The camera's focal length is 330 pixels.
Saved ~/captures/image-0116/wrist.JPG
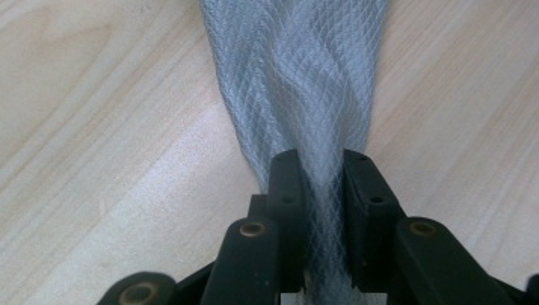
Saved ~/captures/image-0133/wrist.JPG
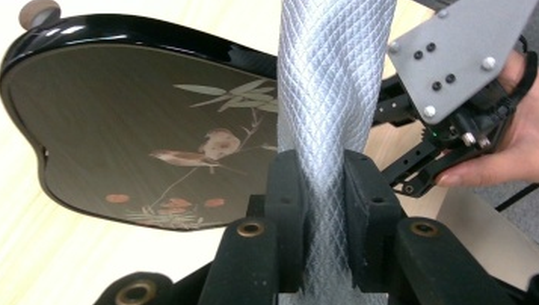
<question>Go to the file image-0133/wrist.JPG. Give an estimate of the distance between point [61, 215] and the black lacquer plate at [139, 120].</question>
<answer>26.3 cm</answer>
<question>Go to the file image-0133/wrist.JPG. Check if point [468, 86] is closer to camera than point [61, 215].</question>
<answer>yes</answer>
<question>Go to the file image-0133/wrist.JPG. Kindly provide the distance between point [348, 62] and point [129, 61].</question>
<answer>7.5 cm</answer>
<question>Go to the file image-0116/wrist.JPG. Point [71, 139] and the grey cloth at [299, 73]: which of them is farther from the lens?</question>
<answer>point [71, 139]</answer>
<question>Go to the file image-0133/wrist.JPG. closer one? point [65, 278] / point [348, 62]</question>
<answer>point [348, 62]</answer>
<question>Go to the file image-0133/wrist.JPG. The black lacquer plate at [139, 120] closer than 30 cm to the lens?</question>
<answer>yes</answer>
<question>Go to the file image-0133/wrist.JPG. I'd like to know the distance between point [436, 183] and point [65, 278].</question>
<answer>34.8 cm</answer>
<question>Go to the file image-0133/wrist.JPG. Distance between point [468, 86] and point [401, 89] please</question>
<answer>7.5 cm</answer>
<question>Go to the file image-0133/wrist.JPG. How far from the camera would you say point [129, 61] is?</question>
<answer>11.7 cm</answer>
